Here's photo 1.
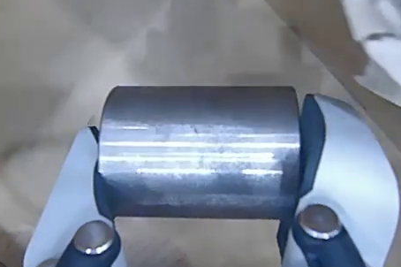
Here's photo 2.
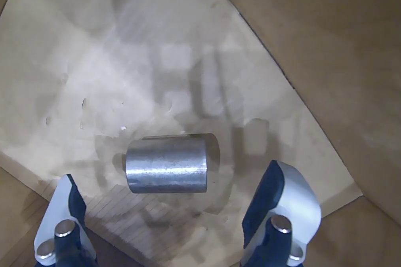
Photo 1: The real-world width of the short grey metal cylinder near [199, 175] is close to 3.5 centimeters.
